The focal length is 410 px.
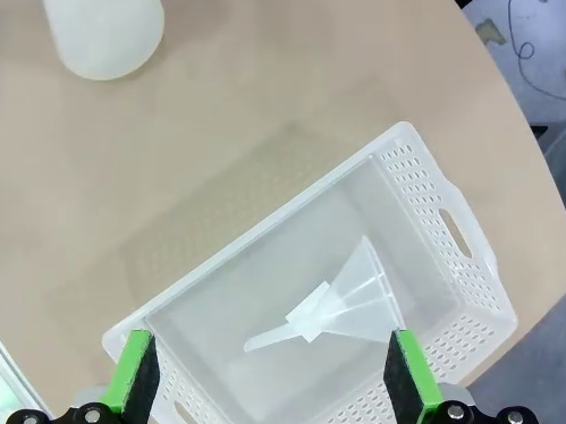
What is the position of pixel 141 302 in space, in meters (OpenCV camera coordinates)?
(-0.128, 0.081, 0.348)

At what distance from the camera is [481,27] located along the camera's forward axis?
4.464 feet

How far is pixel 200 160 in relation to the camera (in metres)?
0.35

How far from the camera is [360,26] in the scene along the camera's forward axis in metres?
0.37

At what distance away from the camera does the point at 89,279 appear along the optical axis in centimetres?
34.1

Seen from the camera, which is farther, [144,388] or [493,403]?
[493,403]

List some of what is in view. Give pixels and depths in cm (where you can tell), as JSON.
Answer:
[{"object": "clear funnel", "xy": [340, 302]}, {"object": "empty conical flask", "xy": [100, 16], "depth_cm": 25.2}]

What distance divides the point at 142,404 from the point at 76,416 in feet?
0.08

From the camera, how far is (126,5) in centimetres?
26.7

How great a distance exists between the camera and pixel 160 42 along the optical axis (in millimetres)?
346

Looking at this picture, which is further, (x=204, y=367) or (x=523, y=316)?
(x=523, y=316)

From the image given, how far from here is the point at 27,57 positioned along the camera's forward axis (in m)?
0.33

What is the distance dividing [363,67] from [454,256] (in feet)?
0.65

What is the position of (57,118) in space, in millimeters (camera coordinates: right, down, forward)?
(-208, -89, 334)

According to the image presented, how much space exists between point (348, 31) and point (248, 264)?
0.24 m

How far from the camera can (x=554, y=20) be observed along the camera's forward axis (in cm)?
141.6

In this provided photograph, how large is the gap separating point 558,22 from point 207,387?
199.1 cm

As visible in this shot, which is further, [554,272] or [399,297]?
[554,272]
